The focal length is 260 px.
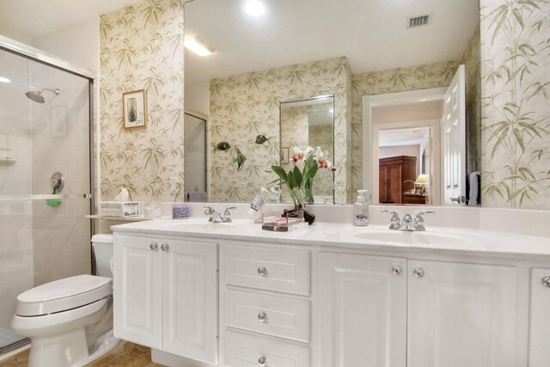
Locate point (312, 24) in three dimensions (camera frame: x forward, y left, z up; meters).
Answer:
(1.56, -0.22, 0.94)

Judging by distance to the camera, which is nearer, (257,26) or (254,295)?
(254,295)

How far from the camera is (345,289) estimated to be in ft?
3.18

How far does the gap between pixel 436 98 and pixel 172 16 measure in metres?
1.83

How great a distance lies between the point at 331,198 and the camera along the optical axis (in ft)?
5.03

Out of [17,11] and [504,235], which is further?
[17,11]

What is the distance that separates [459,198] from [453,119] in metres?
0.40

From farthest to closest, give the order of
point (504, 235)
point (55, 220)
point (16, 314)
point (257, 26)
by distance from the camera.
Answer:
point (55, 220) > point (257, 26) > point (16, 314) > point (504, 235)

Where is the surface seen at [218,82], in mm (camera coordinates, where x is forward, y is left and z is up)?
(1812, 387, 696)

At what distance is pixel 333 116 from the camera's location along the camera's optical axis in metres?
1.55

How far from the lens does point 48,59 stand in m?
1.91

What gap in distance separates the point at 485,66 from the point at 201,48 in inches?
65.6

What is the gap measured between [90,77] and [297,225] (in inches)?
82.4

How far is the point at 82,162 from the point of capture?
6.91 ft

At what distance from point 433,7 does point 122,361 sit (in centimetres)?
258

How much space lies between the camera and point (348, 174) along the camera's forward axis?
151cm

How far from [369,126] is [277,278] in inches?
38.3

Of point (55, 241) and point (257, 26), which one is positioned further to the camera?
point (55, 241)

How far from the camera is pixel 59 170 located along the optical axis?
2041mm

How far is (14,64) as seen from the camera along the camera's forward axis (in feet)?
5.97

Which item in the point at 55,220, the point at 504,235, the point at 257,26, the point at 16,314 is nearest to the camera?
the point at 504,235

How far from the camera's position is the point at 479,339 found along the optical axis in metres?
0.84

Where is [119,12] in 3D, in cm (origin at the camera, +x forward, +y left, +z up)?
(208, 123, 135)
